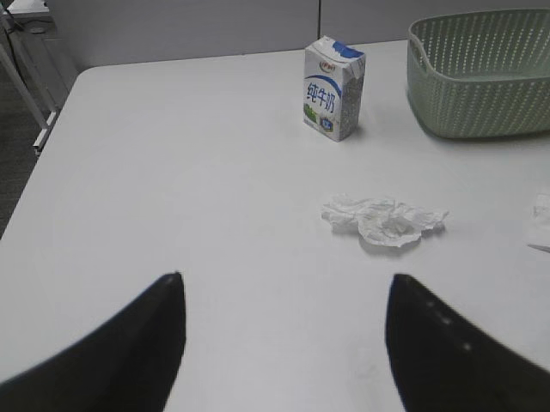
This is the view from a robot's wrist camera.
How far to the left or right of where the gripper is pointing is the paper @ (387,222)?
=> right by 4.2in
Quick one: depth of the paper @ (387,222)?
=> approx. 16.6in
